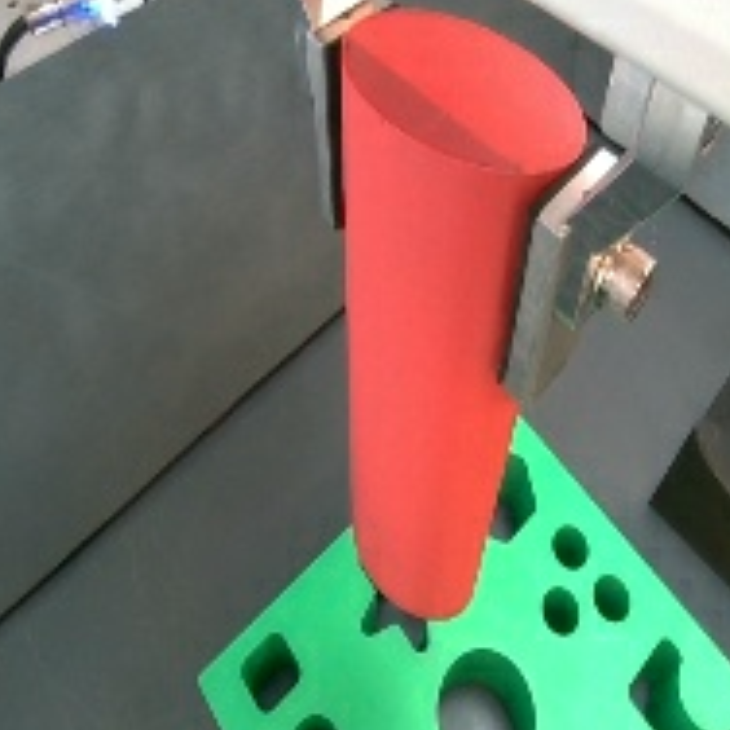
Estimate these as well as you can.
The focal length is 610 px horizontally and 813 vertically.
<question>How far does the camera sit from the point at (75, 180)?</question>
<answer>About 399 mm</answer>
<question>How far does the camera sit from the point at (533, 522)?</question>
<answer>About 363 mm</answer>
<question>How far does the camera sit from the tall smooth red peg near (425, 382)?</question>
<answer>About 153 mm</answer>
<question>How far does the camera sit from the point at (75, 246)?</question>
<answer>About 400 mm</answer>
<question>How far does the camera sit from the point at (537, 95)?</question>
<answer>About 136 mm</answer>
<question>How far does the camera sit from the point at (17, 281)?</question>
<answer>About 384 mm</answer>
